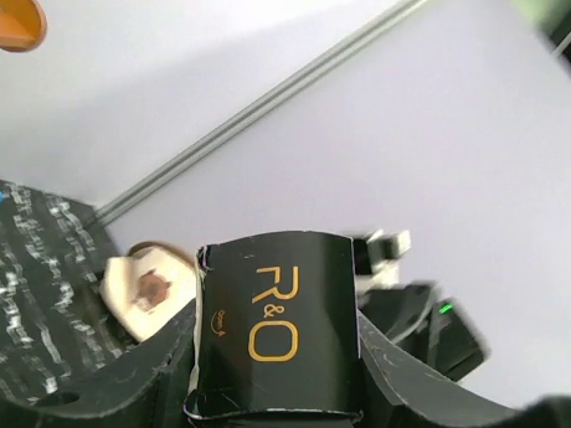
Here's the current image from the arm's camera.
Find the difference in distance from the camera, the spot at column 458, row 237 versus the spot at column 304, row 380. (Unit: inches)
33.3 inches
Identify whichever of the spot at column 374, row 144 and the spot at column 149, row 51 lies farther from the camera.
The spot at column 374, row 144
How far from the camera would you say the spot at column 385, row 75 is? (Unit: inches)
39.9 inches
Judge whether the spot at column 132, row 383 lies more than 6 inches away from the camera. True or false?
False
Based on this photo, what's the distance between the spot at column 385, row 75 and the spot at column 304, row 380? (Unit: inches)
39.0 inches
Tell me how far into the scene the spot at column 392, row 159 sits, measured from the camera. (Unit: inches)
38.9 inches
